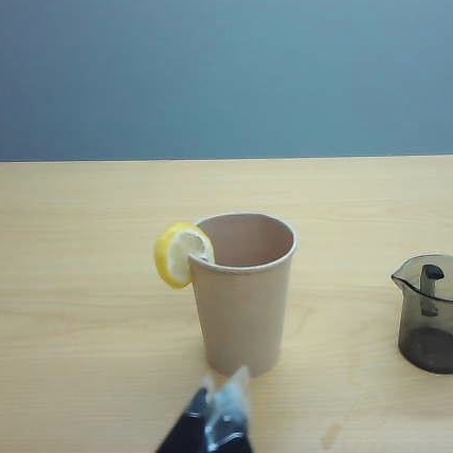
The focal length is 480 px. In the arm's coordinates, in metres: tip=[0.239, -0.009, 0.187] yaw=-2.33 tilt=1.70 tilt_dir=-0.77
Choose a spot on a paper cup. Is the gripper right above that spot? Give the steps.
Paper cup: at (245, 300)
Where the gripper would land: below the picture
Offset right in the picture ≈ -0.003 m
Offset up in the picture ≈ 0.172 m
Picture right, in the arm's axes = (cos(yaw), sin(yaw)) = (cos(-2.33), sin(-2.33)) = (-0.688, -0.725)
Picture up, in the arm's axes = (-sin(yaw), cos(yaw)) = (0.725, -0.688)
Move = offset right × picture right + offset up × picture up = -0.003 × (-0.688, -0.725) + 0.172 × (0.725, -0.688) = (0.127, -0.116) m
Goal = tip + move = (0.239, -0.009) + (0.127, -0.116) = (0.366, -0.125) m
Length of the move = √(0.127² + (-0.116)²) = 0.172 m
Lined up (within 0.02 m)? 0.172 ≥ 0.02, so no
